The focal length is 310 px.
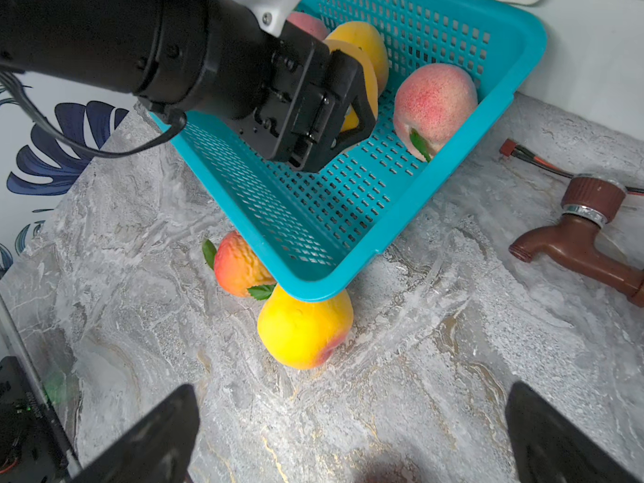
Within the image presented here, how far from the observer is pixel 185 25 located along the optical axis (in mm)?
137

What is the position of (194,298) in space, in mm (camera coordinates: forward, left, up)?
(398, 149, -62)

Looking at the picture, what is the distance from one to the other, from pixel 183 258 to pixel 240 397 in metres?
0.181

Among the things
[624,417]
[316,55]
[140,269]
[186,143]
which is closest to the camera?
[316,55]

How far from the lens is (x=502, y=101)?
0.655 feet

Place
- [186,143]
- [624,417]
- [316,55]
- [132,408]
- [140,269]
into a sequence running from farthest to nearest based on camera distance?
[140,269]
[132,408]
[186,143]
[624,417]
[316,55]

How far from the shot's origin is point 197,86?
0.152 m

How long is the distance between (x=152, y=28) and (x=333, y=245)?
0.778 ft

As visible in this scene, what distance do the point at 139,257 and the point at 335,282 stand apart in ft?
1.163

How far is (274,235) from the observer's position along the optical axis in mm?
267

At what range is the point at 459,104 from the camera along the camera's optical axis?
0.245 meters

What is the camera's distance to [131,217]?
493 mm

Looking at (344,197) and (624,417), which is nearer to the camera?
(624,417)

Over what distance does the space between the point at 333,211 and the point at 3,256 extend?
62.8cm

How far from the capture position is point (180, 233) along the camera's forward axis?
0.441 meters

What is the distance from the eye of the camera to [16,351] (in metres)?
0.497

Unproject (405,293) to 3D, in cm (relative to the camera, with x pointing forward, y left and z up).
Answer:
(29.3, -8.1, -4.6)

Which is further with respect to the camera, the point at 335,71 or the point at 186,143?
the point at 186,143

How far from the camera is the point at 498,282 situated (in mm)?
262

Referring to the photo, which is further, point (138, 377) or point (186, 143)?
point (138, 377)

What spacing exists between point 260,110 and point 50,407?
0.468 metres

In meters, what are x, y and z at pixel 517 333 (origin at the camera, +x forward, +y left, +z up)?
(0.246, -0.162, -0.070)

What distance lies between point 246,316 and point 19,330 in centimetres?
39.2
